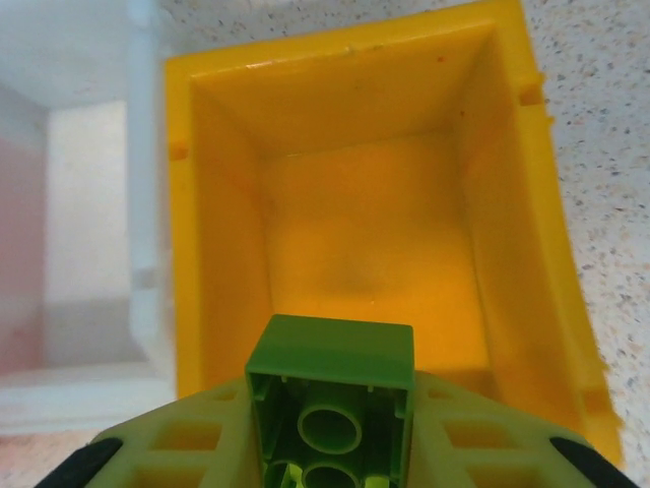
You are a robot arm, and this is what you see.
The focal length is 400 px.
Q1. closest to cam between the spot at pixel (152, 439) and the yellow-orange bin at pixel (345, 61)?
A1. Between the yellow-orange bin at pixel (345, 61) and the spot at pixel (152, 439), the nearer to the camera turns out to be the spot at pixel (152, 439).

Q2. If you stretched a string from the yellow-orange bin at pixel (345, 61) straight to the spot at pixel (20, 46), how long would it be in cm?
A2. Taking depth into account, the yellow-orange bin at pixel (345, 61) and the spot at pixel (20, 46) are 15.2 cm apart.

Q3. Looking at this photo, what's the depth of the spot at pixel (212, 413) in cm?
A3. The camera is separated from the spot at pixel (212, 413) by 7.2 cm.

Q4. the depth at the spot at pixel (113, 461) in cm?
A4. By my estimate, the spot at pixel (113, 461) is 5.7 cm from the camera.

